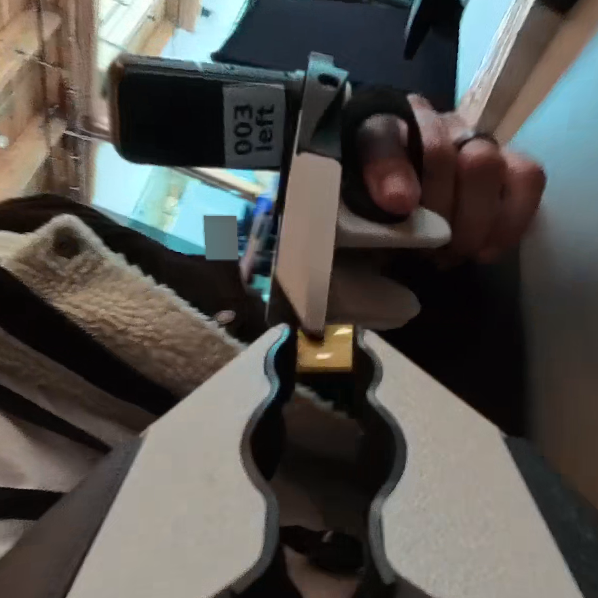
- Compute the depth of the surface at (290, 285) in camera coordinates. Answer in cm. Leave out the unit.
= 16.1
- Is the surface at (150, 563) located more distant from the camera compared to the surface at (44, 356)? Reply YES or NO.
= NO
- what is distance of the surface at (29, 477) to the camera
Answer in cm. Leave out the unit.
= 26.0
